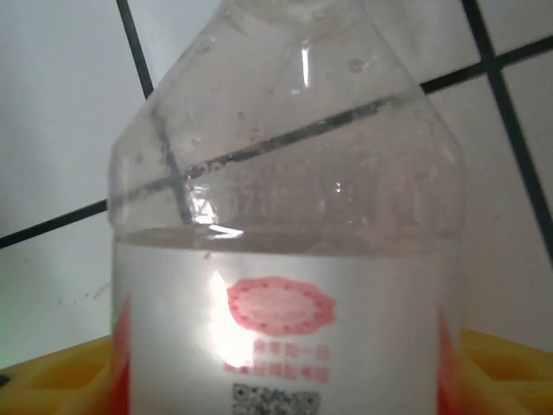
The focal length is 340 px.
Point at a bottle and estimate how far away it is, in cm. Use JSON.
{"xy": [287, 172], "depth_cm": 10.0}
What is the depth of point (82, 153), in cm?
12.1
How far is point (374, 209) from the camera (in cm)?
9.7
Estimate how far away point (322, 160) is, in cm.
9.8
